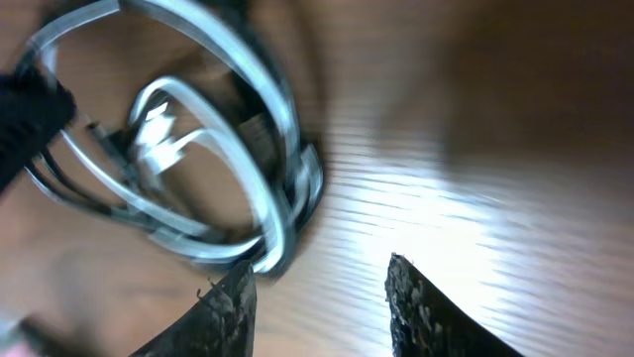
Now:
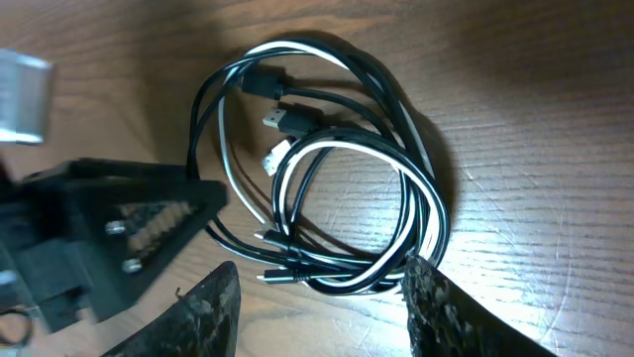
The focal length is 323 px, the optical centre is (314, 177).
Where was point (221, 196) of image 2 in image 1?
moved
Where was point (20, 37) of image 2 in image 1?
out of view
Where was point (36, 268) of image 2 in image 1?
out of view
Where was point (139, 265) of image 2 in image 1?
moved
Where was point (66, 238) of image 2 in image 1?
out of view
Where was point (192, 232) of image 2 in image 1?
moved
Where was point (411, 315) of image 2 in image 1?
on the gripper
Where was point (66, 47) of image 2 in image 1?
out of view
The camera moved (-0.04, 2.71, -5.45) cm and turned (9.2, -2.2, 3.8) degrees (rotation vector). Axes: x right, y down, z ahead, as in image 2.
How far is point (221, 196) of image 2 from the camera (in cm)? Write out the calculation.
In image 1: it moved, so can't triangulate
Depth by eye ≈ 19.4 cm
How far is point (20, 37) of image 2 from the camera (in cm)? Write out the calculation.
In image 1: out of view, so can't triangulate
Depth by eye ≈ 35.8 cm
